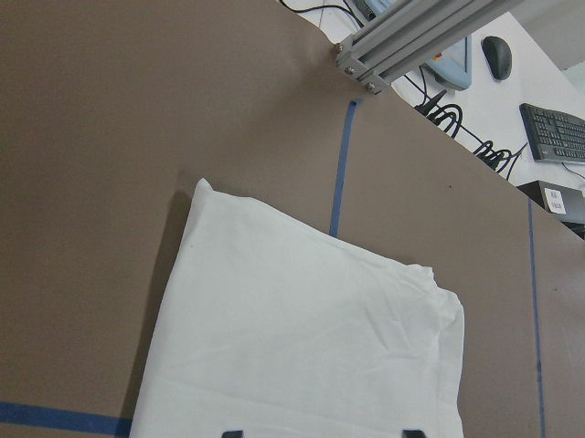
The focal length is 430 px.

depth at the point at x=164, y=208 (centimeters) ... 31
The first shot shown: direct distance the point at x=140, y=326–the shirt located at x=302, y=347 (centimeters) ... 13
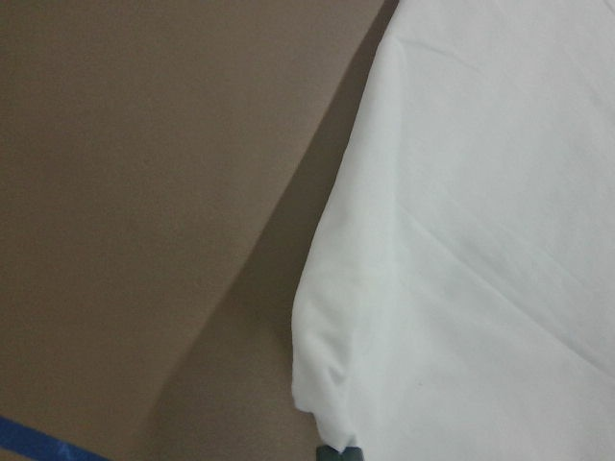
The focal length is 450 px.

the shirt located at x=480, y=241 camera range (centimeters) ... 26
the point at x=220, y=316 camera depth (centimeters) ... 20
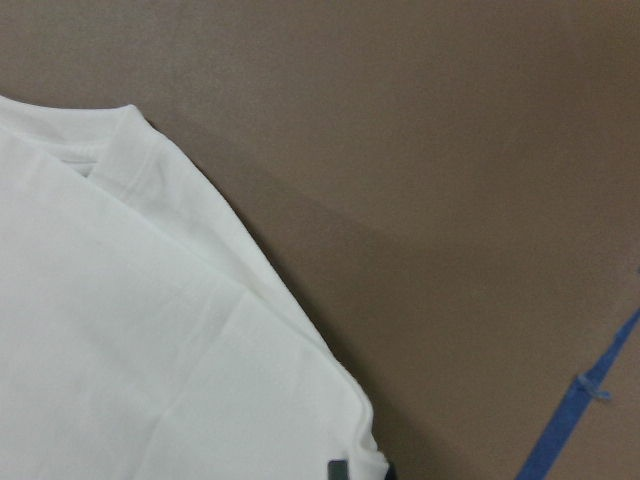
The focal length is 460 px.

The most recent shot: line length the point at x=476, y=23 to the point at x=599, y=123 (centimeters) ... 7
